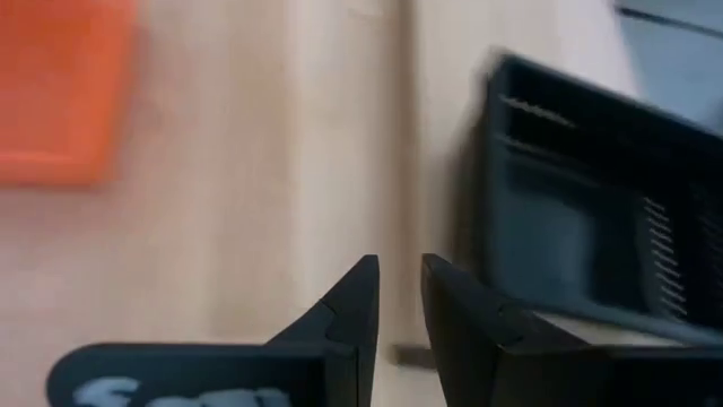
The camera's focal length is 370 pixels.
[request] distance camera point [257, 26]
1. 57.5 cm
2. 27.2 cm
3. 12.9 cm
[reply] 2.
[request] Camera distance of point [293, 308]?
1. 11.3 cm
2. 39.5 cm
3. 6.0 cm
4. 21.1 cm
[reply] 4.
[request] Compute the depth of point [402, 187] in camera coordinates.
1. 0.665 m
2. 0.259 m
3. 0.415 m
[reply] 2.
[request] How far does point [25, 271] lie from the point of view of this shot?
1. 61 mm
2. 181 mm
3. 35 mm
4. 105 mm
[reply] 2.
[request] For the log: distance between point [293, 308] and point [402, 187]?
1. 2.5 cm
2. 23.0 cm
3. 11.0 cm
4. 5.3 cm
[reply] 3.
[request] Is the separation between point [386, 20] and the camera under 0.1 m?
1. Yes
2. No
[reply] 2.
